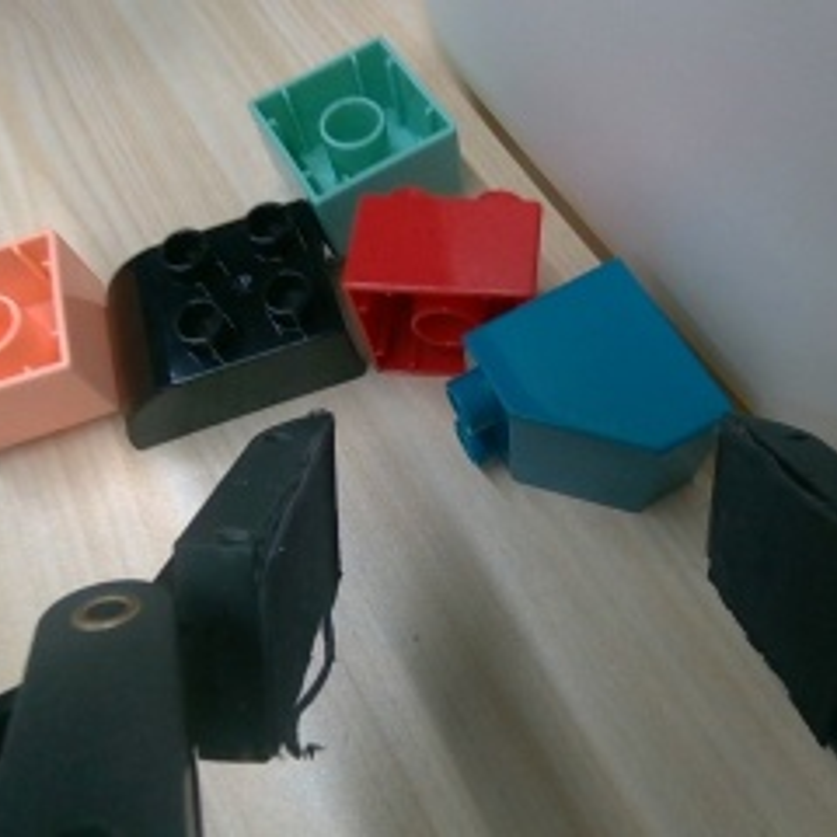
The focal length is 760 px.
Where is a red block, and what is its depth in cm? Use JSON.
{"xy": [437, 277], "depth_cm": 12.2}
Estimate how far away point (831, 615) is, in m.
0.072
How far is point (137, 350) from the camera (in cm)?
14.0
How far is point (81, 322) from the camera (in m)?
0.142
